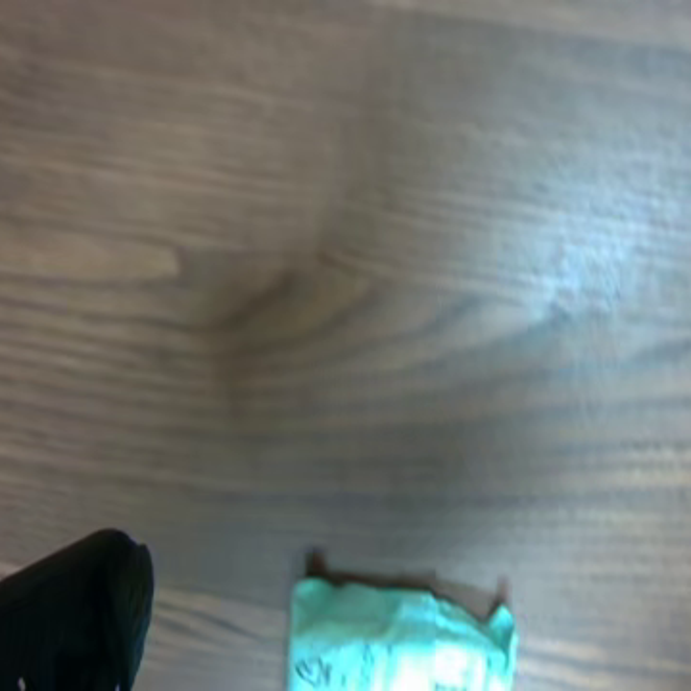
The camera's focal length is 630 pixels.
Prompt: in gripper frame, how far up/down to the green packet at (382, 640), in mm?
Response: Down 108 millimeters.

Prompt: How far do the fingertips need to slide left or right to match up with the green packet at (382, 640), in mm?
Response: Left 18 millimeters.

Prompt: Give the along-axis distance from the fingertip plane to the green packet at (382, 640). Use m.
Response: 0.073 meters.

